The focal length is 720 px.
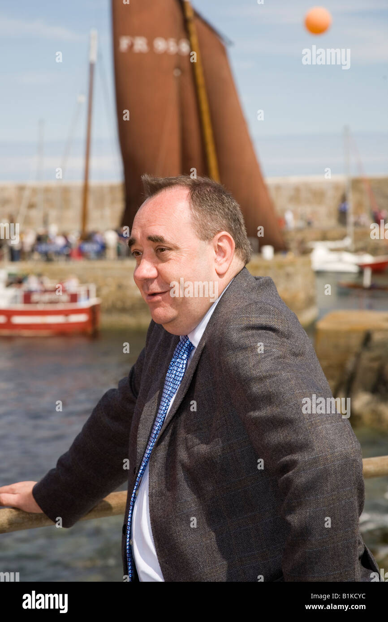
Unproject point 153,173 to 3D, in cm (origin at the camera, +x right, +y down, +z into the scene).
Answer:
(-136, -469, 2453)

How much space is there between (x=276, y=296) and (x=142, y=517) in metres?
0.60

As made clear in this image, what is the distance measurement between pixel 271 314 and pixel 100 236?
2756 cm

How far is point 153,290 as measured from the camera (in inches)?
64.2

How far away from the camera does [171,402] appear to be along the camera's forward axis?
164 centimetres

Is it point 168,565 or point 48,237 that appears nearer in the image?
point 168,565

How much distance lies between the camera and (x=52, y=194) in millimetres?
54000

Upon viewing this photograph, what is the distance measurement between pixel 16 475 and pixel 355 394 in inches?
229

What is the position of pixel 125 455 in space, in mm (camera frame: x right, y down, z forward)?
(-199, 418, 2084)

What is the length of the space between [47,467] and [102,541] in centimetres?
282

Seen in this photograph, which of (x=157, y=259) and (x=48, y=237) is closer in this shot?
(x=157, y=259)

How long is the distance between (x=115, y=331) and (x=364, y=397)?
42.4ft

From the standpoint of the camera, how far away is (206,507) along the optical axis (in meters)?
1.51

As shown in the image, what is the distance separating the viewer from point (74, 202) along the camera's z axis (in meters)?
53.6

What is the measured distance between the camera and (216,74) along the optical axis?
80.3 feet

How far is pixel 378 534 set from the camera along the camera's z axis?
29.5 feet

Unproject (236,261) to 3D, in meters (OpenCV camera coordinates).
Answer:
(0.10, -0.11, 1.65)

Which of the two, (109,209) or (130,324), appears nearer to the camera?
(130,324)

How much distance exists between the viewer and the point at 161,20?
24.2 m

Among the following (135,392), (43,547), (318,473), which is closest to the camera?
(318,473)

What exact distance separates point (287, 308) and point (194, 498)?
444mm

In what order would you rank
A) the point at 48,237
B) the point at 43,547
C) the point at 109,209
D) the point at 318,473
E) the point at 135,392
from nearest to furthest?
the point at 318,473
the point at 135,392
the point at 43,547
the point at 48,237
the point at 109,209

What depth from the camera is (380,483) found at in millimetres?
10844
